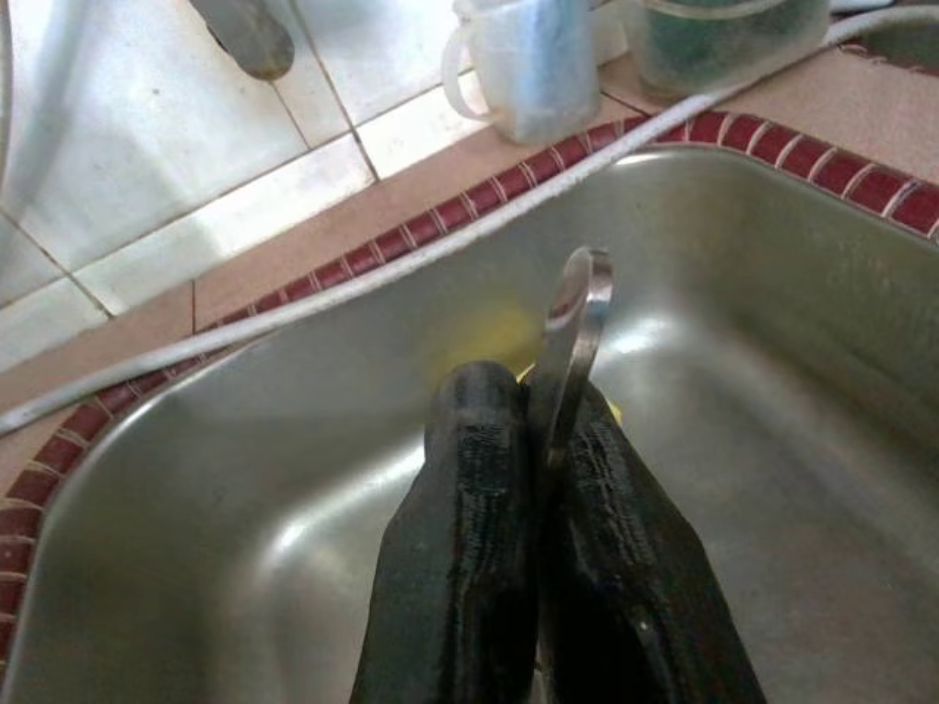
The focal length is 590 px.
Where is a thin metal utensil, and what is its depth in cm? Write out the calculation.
Position in the image: (575, 360)
Endpoints: (534, 458), (597, 250)
Span in the image = sqrt((597 - 534)^2 + (458 - 250)^2) = 217 px
Real span ≈ 2.7 cm
Depth = focal length * real span / span in the image = 590 * 2.7 / 217 = 7.3 cm
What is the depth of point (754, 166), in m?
0.28
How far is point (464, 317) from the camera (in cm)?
35.0
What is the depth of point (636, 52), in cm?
31.1
